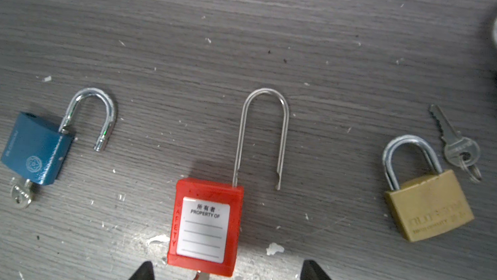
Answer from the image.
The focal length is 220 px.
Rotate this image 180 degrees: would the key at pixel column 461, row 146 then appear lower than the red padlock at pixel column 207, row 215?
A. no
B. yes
B
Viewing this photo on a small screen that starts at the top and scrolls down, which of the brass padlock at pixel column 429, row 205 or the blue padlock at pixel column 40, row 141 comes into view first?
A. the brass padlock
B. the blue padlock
B
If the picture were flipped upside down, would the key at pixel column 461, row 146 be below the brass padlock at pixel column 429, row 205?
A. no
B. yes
B
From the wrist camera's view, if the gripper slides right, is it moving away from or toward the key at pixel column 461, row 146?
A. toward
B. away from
A
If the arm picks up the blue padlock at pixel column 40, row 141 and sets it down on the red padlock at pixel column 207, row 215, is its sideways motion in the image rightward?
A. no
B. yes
B
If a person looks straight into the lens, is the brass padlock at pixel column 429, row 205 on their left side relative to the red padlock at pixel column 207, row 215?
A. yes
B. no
A
